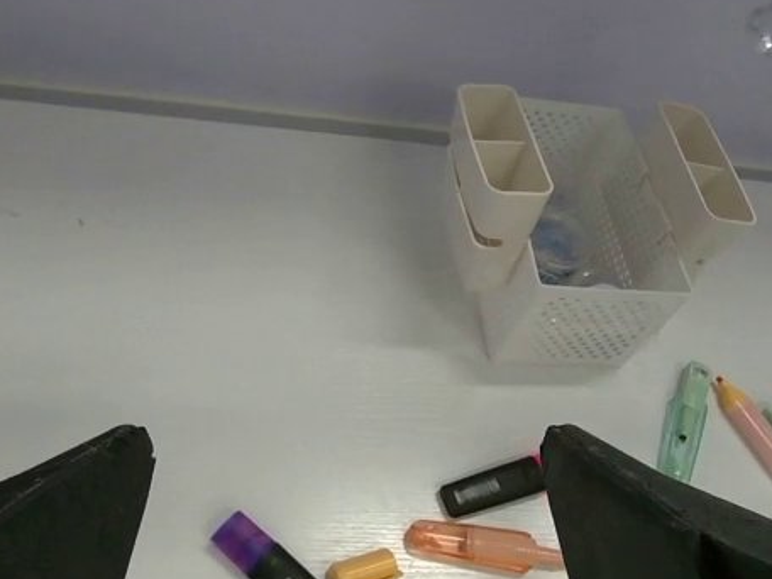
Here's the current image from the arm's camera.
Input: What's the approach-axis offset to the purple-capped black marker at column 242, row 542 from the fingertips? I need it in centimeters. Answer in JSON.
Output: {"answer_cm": 8.8}
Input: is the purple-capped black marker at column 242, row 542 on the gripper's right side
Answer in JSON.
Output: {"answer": false}
